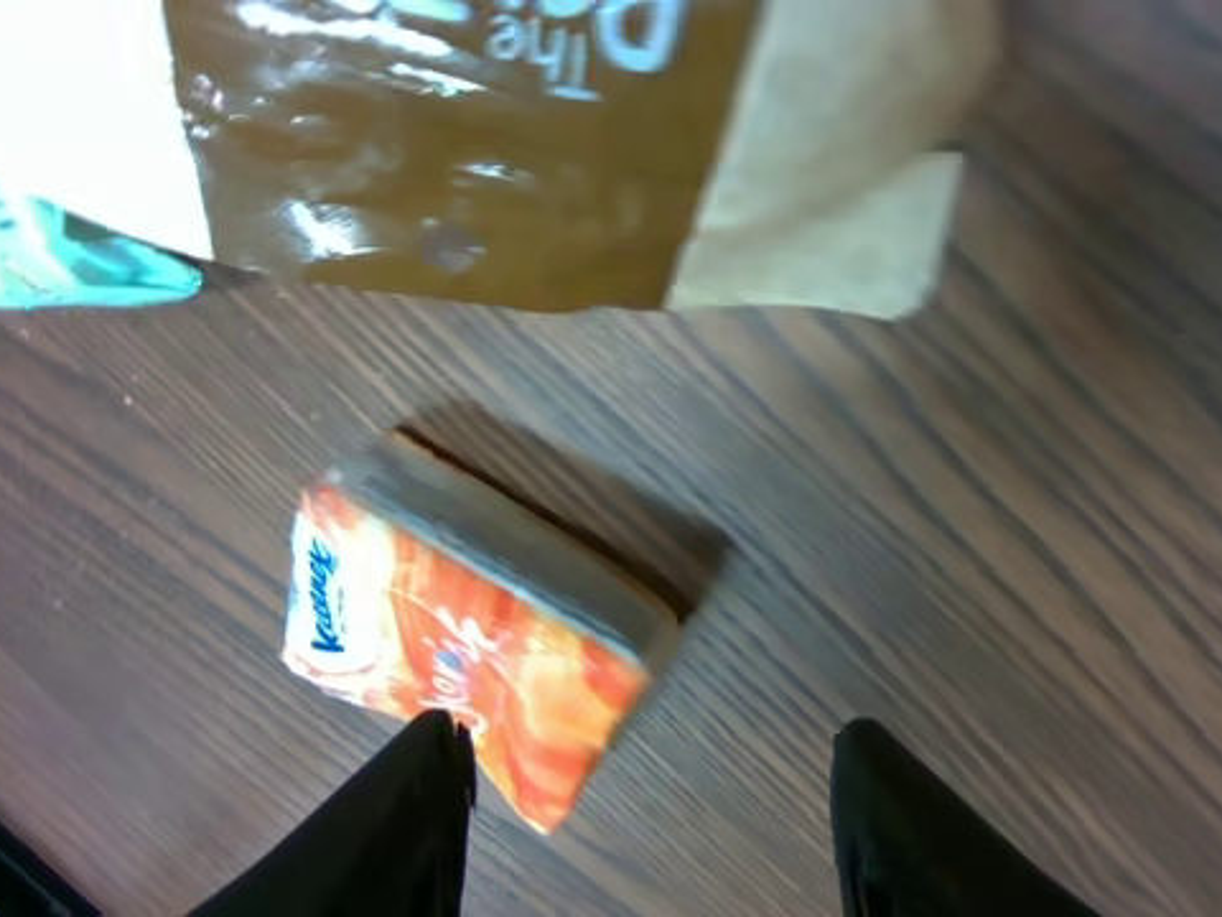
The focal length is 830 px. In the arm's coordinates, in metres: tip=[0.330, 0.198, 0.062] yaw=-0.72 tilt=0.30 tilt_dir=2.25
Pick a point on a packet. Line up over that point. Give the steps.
Packet: at (464, 615)
Going straight down, the gripper lands at: (774, 515)
Gap right in the picture ≈ -0.050 m
Gap up in the picture ≈ -0.013 m
Picture right, in the arm's axes = (cos(yaw), sin(yaw)) = (cos(-0.72), sin(-0.72)) = (0.752, -0.659)
Picture up, in the arm's axes = (-sin(yaw), cos(yaw)) = (0.659, 0.752)
Move = gap right × picture right + gap up × picture up = -0.050 × (0.752, -0.659) + (-0.013) × (0.659, 0.752) = (-0.046, 0.023) m
Target = tip + move = (0.330, 0.198) + (-0.046, 0.023) = (0.284, 0.221) m
Length of the move = √((-0.046)² + 0.023²) = 0.051 m
Lined up before moving (within 0.02 m)? 0.051 ≥ 0.02, so no
